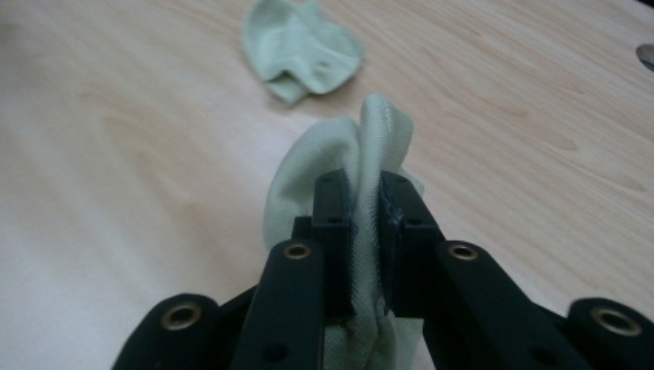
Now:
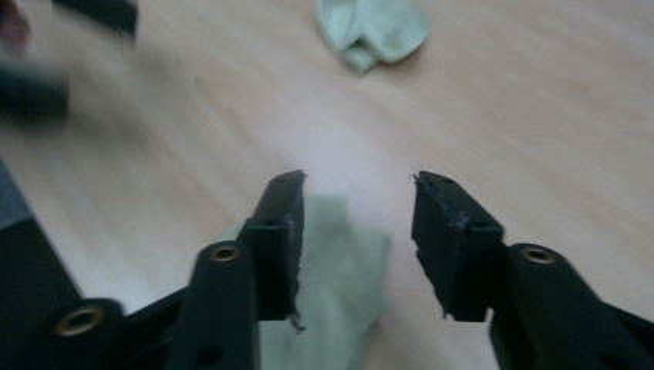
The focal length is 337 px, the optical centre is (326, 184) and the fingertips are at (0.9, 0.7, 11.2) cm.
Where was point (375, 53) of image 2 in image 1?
[303, 85]
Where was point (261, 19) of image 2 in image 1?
[180, 45]
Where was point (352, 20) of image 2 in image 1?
[280, 49]
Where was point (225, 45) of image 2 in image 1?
[138, 77]
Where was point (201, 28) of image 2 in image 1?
[110, 56]
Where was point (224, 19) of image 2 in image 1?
[138, 44]
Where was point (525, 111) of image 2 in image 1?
[461, 143]
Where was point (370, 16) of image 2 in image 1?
[299, 45]
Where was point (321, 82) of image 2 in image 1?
[246, 117]
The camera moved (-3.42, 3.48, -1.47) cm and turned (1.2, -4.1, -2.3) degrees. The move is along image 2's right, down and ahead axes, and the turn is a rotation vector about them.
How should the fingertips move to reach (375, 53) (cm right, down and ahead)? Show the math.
In image 1: (303, 85)
Lens distortion: small
Corrected for the turn = (303, 85) rotated by (-1.2, 4.1, 2.3) degrees = (331, 92)
Disparity in x = 331 - 375 = -44 px
Pixels from centre = 331 - 326 = 5 px
Depth = (focal length * move right - pixels from centre * move ahead) / disparity = (337 * (-3.42) - 5 * (-1.47)) / (-44) = (-1152.54 - (-7.35)) / (-44) = -1145.19 / (-44) = 26.0 cm
Right of the camera = (x - centre x) * depth / focal length = (375 - 326) * 26.0 / 337 = 3.8 cm
Down from the camera = (y - centre y) * depth / focal length = (53 - 184) * 26.0 / 337 = -10.1 cm
From the fingertips = (right, down, depth) - fingertips = (3.8, -10.1, 26.0) - (0.9, 0.7, 11.2) = (2.9, -10.8, 14.8) cm
Between the fingers? no
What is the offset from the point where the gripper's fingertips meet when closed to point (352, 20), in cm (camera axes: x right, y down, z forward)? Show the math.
In image 1: (280, 49)
Lens distortion: small
Corrected for the turn = (280, 49) rotated by (-1.2, 4.1, 2.3) degrees = (310, 57)
Disparity in x = 310 - 352 = -42 px
Pixels from centre = 310 - 326 = -16 px
Depth = (focal length * move right - pixels from centre * move ahead) / disparity = (337 * (-3.42) - (-16) * (-1.47)) / (-42) = (-1152.54 - 23.52) / (-42) = -1176.06 / (-42) = 28.0 cm
Right of the camera = (x - centre x) * depth / focal length = (352 - 326) * 28.0 / 337 = 2.2 cm
Down from the camera = (y - centre y) * depth / focal length = (20 - 184) * 28.0 / 337 = -13.6 cm
From the fingertips = (right, down, depth) - fingertips = (2.2, -13.6, 28.0) - (0.9, 0.7, 11.2) = (1.3, -14.3, 16.8) cm
Between the fingers? no
